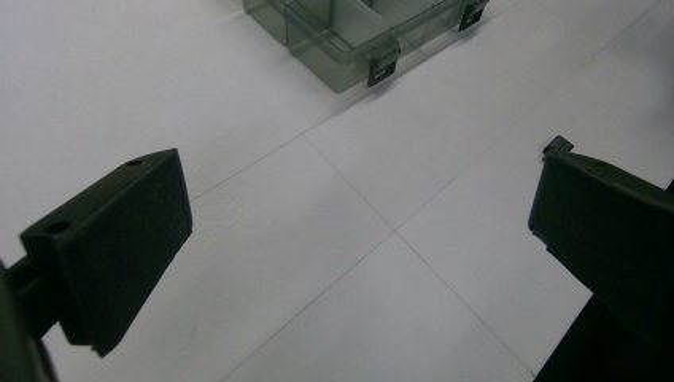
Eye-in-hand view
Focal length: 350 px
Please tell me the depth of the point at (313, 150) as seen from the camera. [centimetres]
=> 23.7 cm
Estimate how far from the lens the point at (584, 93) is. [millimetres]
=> 300 mm
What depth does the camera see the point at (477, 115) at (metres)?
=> 0.271 m
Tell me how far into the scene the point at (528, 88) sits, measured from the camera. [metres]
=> 0.294 m
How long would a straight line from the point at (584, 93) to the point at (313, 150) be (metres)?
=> 0.247 m
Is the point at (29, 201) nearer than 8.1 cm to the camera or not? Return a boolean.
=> false
